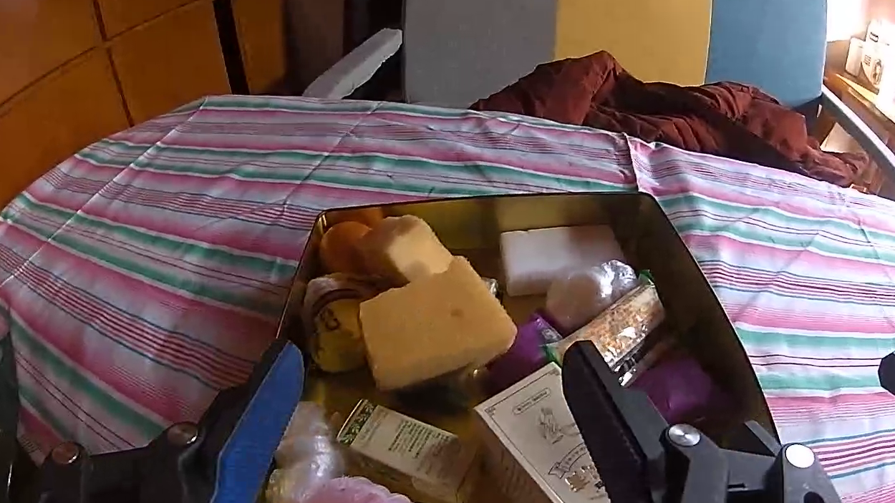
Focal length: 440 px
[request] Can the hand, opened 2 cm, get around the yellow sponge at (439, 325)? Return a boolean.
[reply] False
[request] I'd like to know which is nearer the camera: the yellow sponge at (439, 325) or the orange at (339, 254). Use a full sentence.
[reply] Between the yellow sponge at (439, 325) and the orange at (339, 254), the one more in the foreground is the yellow sponge.
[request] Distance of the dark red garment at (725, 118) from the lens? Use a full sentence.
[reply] From where the picture was taken, the dark red garment at (725, 118) is about 54.0 cm away.
